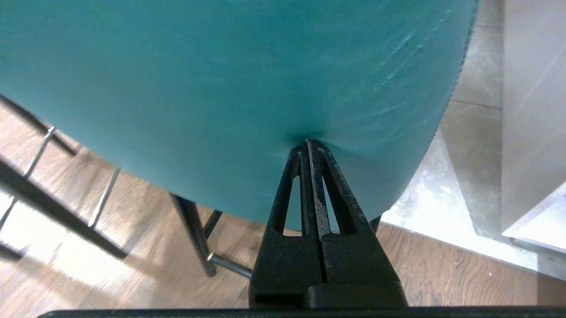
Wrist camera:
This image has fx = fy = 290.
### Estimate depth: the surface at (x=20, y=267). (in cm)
approximately 87.3 cm

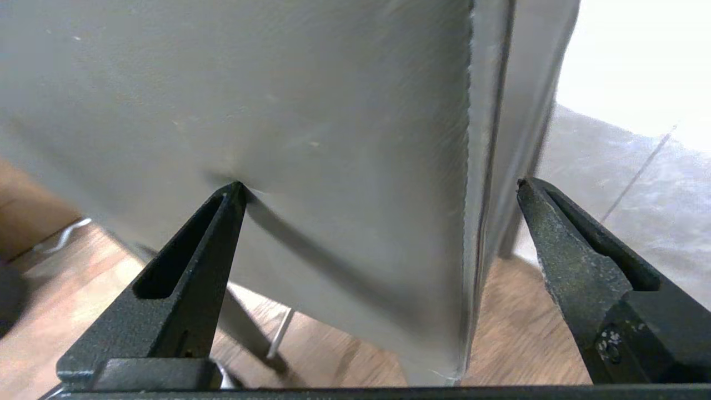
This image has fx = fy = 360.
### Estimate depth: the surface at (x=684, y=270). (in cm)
approximately 73.2 cm

